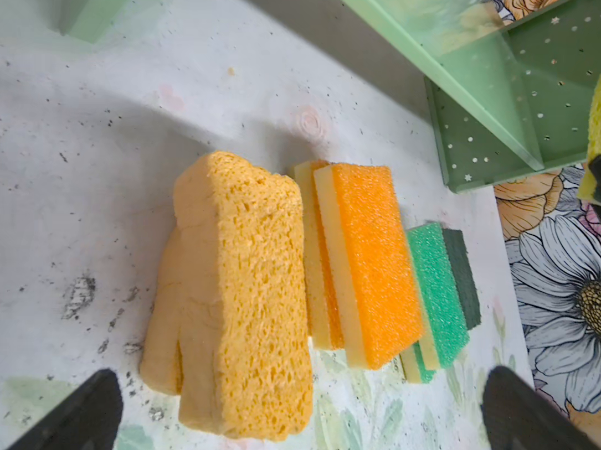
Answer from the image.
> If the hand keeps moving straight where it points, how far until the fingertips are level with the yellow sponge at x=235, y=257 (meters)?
Approx. 0.068 meters
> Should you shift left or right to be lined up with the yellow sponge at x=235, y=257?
Left
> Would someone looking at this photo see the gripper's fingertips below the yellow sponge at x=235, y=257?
Yes
